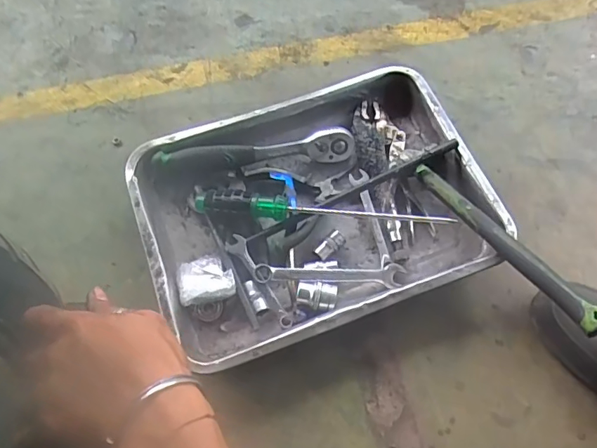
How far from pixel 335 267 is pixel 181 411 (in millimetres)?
330

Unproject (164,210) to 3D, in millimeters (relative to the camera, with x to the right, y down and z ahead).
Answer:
(-167, -17, 611)

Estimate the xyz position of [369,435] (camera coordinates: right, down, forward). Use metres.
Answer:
(0.073, 0.217, 0.503)

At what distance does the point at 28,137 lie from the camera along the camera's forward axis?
67.9 centimetres

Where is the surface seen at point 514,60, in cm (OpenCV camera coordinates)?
(30.8, -23.3, 69.9)

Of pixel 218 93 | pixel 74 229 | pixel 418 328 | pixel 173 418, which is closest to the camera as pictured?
pixel 173 418

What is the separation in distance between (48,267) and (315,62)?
458mm

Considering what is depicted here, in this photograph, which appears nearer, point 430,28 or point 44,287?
point 44,287

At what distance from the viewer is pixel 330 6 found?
2.533 feet

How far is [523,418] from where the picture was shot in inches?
19.80

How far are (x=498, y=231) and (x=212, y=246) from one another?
327 millimetres

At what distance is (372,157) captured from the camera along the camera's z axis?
614mm

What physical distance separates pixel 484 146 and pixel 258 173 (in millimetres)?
299

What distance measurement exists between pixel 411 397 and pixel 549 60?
51.6cm

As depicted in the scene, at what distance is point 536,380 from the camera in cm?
51.6

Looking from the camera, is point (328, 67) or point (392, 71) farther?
point (328, 67)

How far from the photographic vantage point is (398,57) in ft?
2.386

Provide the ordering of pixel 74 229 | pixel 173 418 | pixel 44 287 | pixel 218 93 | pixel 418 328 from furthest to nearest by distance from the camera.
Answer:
pixel 218 93, pixel 74 229, pixel 418 328, pixel 44 287, pixel 173 418

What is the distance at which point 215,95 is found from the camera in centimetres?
69.5

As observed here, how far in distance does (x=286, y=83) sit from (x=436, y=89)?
21.3 cm

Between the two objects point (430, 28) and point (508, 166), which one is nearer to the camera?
point (508, 166)

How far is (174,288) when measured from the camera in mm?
538

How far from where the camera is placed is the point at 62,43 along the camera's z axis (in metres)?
0.754
